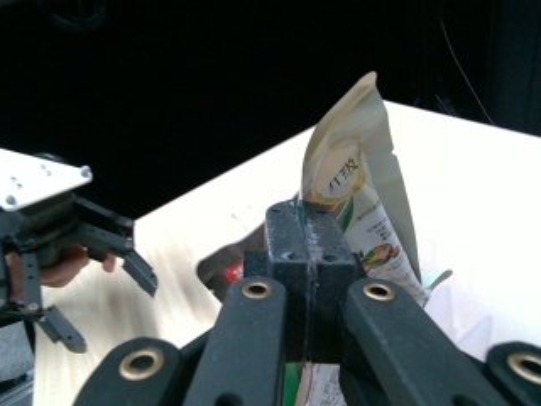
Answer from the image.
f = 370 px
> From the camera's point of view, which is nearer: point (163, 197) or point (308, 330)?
That's point (308, 330).
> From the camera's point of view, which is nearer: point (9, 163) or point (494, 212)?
That's point (9, 163).
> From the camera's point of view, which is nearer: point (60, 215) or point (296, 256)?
That's point (296, 256).
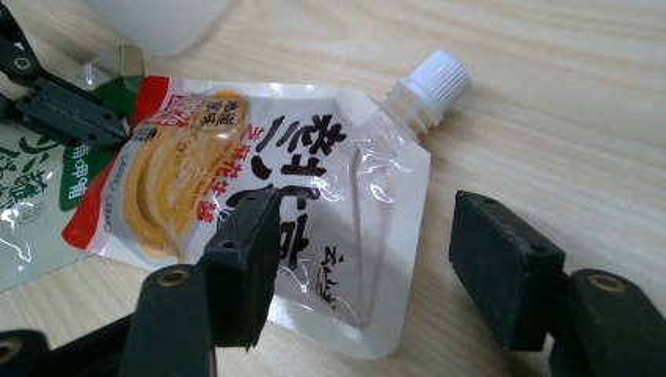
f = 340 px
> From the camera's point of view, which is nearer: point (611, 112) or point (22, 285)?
That's point (611, 112).
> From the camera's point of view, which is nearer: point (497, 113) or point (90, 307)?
That's point (497, 113).
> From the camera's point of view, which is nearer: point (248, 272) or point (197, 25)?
That's point (248, 272).
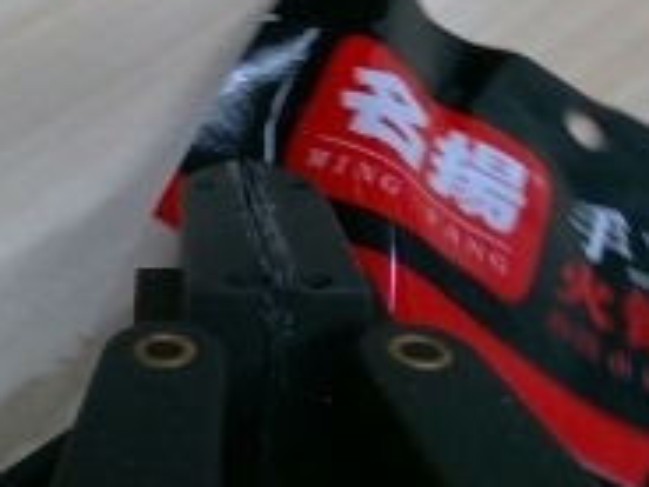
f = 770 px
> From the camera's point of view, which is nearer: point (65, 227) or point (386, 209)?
That's point (386, 209).
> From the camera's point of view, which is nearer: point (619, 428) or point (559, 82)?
That's point (619, 428).
